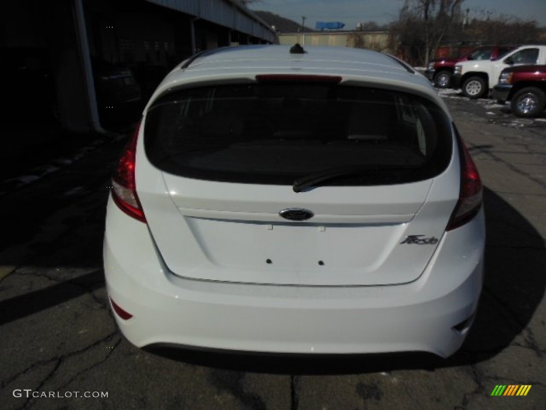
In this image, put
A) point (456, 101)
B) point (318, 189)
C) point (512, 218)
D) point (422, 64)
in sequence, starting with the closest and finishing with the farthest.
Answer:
point (318, 189) < point (512, 218) < point (456, 101) < point (422, 64)

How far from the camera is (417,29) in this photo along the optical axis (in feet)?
123

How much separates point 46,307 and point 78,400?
0.97 metres

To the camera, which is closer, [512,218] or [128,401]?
[128,401]

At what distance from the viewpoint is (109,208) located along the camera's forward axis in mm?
2113

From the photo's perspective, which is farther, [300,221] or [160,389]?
[160,389]

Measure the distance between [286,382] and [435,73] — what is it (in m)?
21.0

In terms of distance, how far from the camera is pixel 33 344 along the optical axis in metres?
2.49

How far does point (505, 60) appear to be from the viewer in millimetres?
15203

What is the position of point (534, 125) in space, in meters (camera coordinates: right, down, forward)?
(6.87, -2.08, 11.39)

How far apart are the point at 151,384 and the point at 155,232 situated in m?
0.86

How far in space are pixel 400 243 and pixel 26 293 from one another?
8.50 feet

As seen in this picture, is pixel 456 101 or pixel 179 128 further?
pixel 456 101

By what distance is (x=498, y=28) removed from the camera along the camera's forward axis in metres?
37.4

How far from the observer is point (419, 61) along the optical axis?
38.0 m

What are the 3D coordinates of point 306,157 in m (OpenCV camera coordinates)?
(0.15, -0.21, 1.92)

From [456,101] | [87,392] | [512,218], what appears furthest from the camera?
[456,101]

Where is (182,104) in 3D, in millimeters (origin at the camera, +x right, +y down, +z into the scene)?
(-431, -474, 2051)

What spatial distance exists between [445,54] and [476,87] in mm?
16736

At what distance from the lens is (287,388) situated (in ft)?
7.18

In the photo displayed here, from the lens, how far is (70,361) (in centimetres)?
236

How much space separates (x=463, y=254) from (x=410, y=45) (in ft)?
134

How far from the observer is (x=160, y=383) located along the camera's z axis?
2.20m
